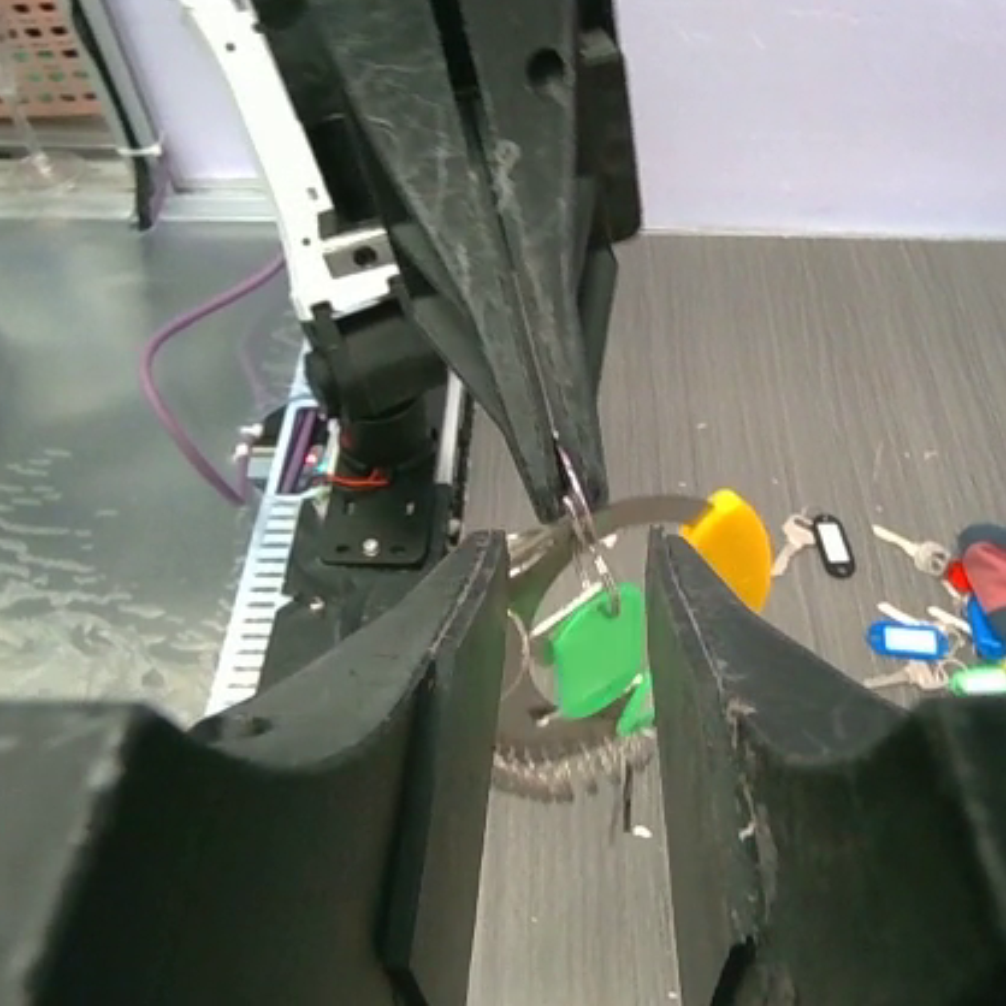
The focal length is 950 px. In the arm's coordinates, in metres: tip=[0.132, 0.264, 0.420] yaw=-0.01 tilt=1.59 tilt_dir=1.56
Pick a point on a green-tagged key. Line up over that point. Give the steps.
Green-tagged key: at (598, 643)
Going straight down, the gripper lands at: (565, 657)
Error right in the image ≈ 0.007 m
Error up in the image ≈ 0.004 m
Image right, in the arm's axes = (cos(yaw), sin(yaw)) = (cos(-0.01), sin(-0.01)) = (1.000, -0.010)
Image up, in the arm's axes = (-sin(yaw), cos(yaw)) = (0.010, 1.000)
Move = error right × image right + error up × image up = 0.007 × (1.000, -0.010) + 0.004 × (0.010, 1.000) = (0.007, 0.004) m
Goal = tip + move = (0.132, 0.264) + (0.007, 0.004) = (0.139, 0.268) m
Distance to move = √(0.007² + 0.004²) = 0.008 m
Lined up to begin with (within 0.02 m)? 0.008 < 0.02, so yes
